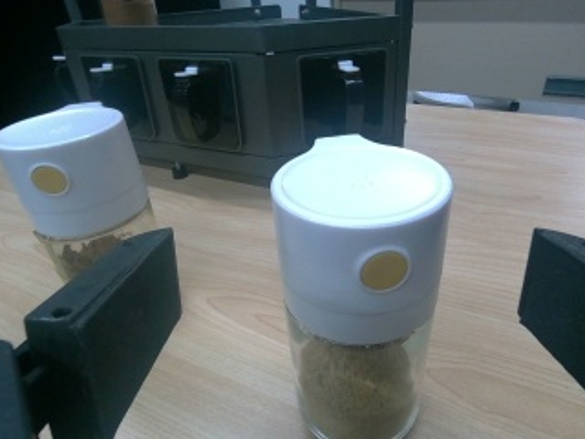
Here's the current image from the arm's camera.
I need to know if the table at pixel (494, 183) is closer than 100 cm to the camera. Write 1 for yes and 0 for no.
1
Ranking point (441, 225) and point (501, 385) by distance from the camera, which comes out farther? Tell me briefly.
point (501, 385)
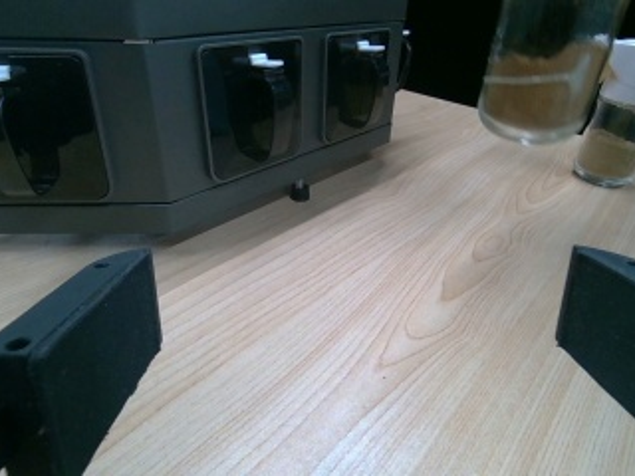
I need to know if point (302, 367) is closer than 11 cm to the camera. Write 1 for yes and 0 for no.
0
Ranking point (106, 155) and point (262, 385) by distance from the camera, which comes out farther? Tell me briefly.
point (106, 155)
